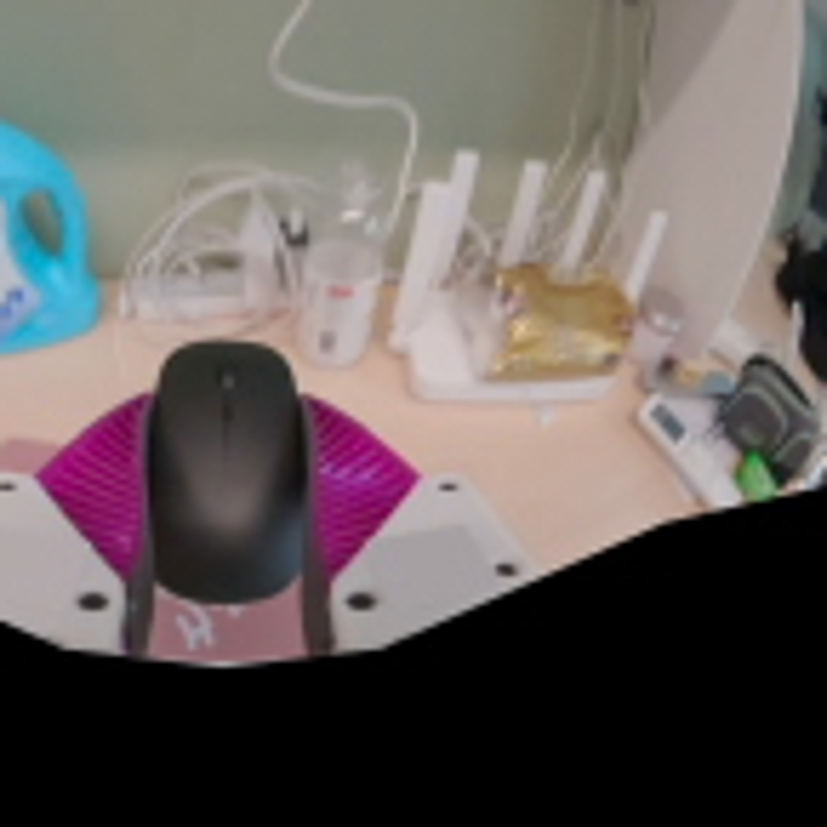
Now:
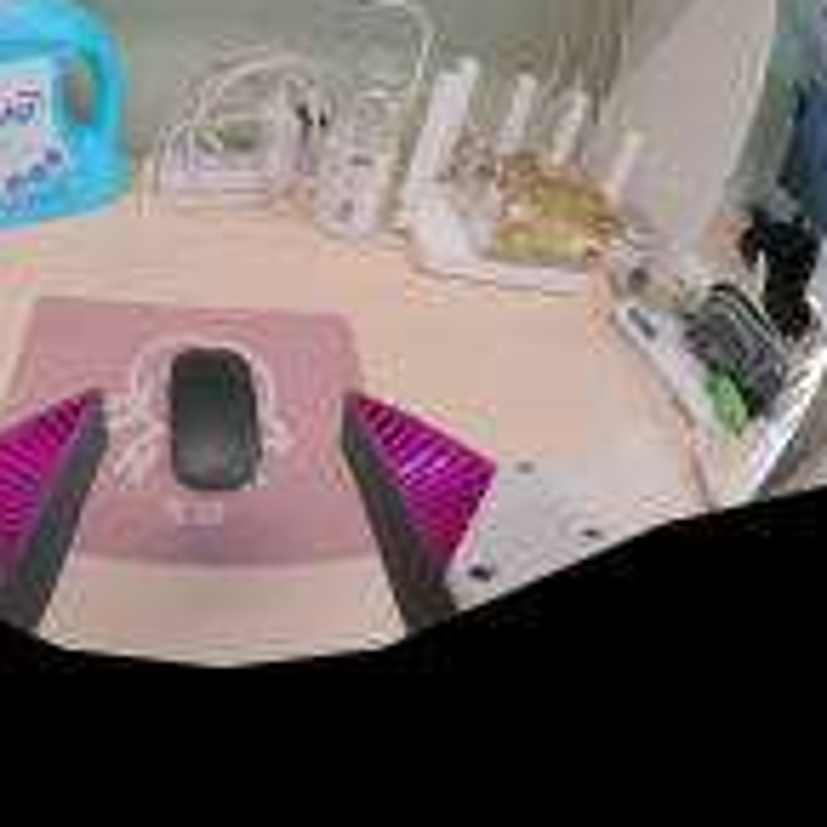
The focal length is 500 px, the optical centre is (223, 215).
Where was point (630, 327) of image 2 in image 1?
[654, 429]
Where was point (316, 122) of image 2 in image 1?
[295, 241]
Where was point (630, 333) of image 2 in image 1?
[654, 436]
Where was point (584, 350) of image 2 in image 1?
[599, 466]
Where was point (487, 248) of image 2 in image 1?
[488, 372]
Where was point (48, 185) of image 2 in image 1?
[15, 321]
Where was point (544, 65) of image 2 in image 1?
[554, 146]
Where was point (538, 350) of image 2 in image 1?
[545, 477]
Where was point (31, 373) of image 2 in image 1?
out of view
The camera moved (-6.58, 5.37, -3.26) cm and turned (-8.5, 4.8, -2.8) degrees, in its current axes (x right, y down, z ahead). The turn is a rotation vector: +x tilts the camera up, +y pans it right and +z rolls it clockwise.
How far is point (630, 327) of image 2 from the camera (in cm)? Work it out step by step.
Same point in image 1: (654, 429)
Lens distortion: too large to triangulate
Depth: about 38.8 cm
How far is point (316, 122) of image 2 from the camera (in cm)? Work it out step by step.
Same point in image 1: (295, 241)
Lens distortion: small
Without the rotation = (295, 241) rotated by (8.5, -4.8, 2.8) degrees = (253, 169)
Disparity in x = 253 - 316 = -63 px
Pixels from centre = 253 - 223 = 30 px
Depth = (focal length * move right - pixels from centre * move ahead) / disparity = (500 * (-6.58) - 30 * (-3.26)) / (-63) = (-3290 - (-97.8)) / (-63) = -3192.2 / (-63) = 50.7 cm
